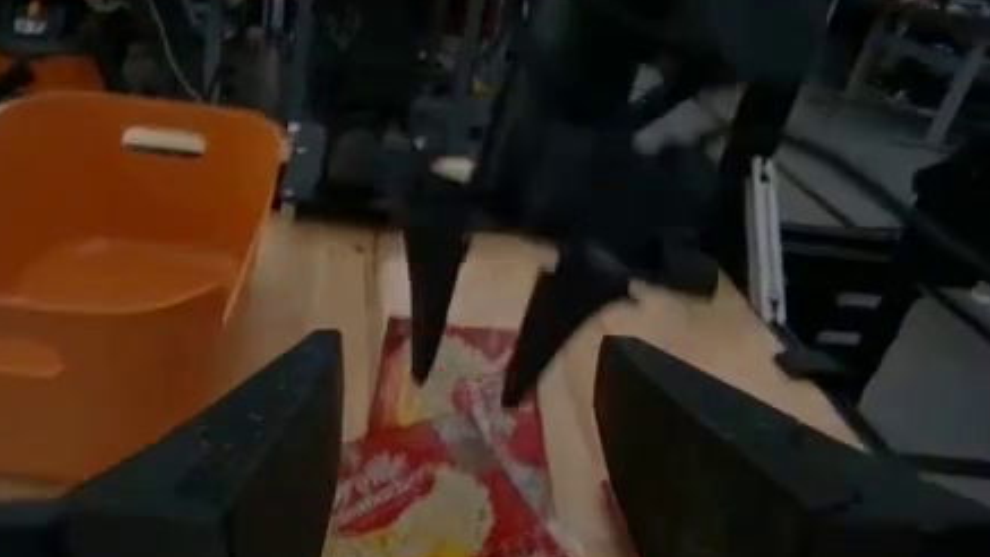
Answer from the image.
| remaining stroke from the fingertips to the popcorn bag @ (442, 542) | 18.5 cm |
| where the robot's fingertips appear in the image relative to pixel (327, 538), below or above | above |
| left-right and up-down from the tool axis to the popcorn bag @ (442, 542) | 0.3 cm to the right, then 20.1 cm down |
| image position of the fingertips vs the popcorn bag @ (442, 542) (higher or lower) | higher |
